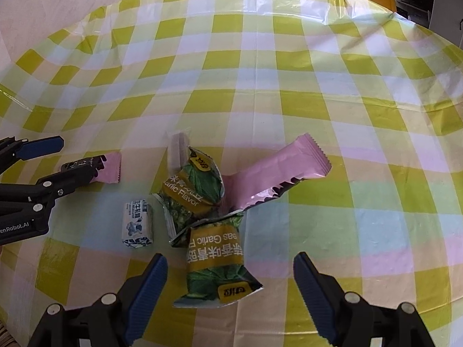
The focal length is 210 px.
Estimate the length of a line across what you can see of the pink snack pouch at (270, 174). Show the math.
Physical size ≈ 2.8 cm
Endpoints: (263, 158), (280, 195)
Apparent size = sqrt((280 - 263)^2 + (195 - 158)^2) = 41 px
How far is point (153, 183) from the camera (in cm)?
17.4
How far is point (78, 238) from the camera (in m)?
0.152
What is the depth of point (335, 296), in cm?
7.3
